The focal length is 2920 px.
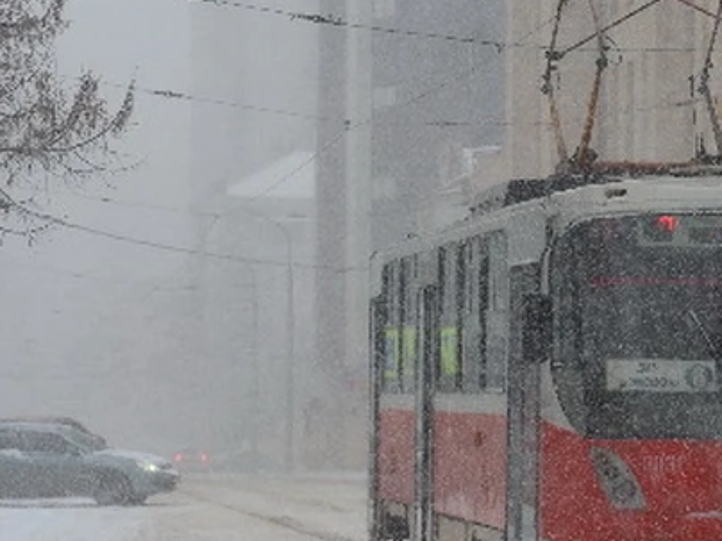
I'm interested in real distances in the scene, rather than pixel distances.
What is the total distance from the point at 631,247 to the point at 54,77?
1836cm

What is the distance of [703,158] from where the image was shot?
68.9 feet

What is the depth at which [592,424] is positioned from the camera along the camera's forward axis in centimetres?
1820

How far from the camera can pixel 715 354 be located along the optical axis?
721 inches

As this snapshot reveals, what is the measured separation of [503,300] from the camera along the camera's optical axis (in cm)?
2001

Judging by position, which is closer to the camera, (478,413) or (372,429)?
(478,413)

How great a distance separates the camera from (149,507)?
4727 centimetres

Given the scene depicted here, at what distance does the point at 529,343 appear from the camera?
18.7 metres

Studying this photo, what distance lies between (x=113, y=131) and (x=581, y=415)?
15340 millimetres

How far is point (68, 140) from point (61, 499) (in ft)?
66.4

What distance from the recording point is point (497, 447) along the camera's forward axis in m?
20.0

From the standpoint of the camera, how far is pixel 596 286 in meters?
18.4

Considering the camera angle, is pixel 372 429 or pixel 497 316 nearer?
pixel 497 316

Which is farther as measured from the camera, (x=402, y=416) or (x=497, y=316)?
(x=402, y=416)

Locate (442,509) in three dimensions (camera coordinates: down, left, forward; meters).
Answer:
(1.86, -0.63, 22.67)

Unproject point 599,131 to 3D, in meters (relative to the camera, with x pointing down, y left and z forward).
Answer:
(-3.70, -6.32, 77.19)

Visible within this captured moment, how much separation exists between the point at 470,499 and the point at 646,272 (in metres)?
3.42

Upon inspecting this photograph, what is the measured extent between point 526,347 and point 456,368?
3.24 m

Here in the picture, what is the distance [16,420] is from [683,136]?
2027 cm

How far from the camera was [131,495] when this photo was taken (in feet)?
161

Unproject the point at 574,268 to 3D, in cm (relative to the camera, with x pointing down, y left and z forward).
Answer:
(-1, -136, 1851)
